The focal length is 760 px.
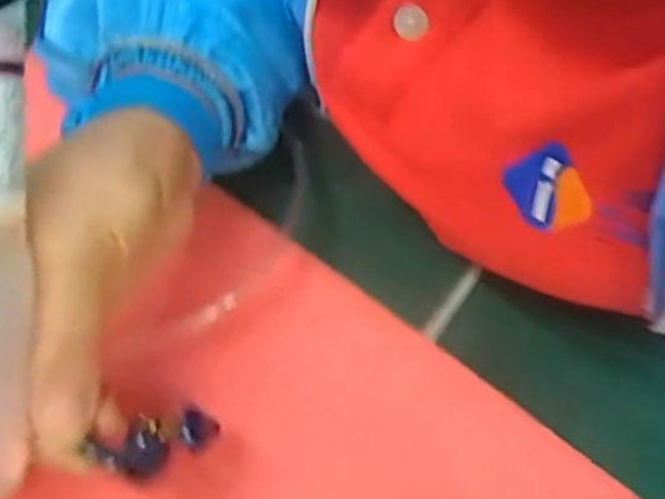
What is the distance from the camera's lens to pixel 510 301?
31.4 centimetres

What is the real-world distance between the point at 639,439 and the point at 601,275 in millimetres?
99

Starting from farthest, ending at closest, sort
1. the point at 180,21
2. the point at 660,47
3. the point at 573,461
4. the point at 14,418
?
the point at 180,21 → the point at 573,461 → the point at 14,418 → the point at 660,47

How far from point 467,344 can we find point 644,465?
81 mm

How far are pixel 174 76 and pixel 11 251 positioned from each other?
92 mm

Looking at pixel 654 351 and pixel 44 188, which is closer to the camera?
pixel 44 188

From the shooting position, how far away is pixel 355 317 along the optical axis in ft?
1.003

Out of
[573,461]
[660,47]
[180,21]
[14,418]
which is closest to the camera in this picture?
[660,47]

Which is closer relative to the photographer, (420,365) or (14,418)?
(14,418)

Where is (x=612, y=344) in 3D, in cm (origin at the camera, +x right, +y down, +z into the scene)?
(11.4, 3.9, 30.4)

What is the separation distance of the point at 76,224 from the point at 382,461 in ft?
0.423

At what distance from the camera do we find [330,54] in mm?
279

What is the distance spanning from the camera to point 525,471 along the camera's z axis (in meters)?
0.275

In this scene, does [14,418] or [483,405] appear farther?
[483,405]

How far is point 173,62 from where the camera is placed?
30.1cm

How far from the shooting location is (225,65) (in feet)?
1.014

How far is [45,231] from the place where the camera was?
247 mm

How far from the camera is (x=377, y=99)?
0.881ft

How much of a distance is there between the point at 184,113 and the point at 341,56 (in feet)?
0.225

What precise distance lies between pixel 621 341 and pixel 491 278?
5.8cm

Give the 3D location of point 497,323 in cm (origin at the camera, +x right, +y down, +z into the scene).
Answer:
(6.9, 3.0, 31.3)

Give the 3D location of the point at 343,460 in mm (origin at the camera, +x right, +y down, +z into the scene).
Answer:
(6, 71, 281)

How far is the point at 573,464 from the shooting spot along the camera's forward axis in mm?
273
